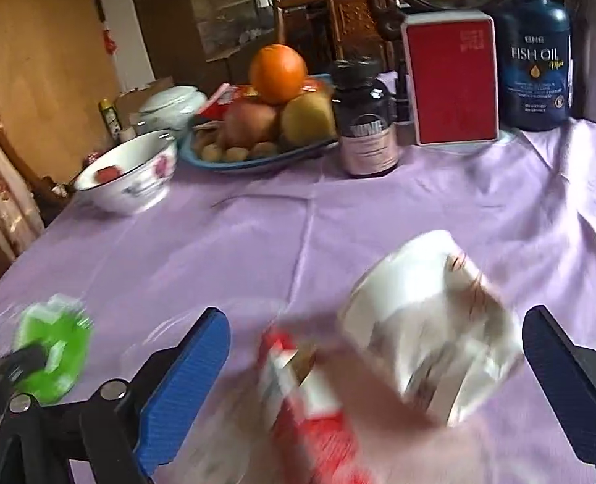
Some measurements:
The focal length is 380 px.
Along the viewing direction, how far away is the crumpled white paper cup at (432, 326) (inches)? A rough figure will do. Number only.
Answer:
7
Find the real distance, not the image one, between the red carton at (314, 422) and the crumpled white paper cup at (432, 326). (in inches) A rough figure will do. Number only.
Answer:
3
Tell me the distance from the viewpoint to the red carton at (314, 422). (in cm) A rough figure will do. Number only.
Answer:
17
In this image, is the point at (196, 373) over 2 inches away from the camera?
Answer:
Yes
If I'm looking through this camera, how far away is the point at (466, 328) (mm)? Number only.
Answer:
174
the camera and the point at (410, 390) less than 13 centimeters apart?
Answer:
No
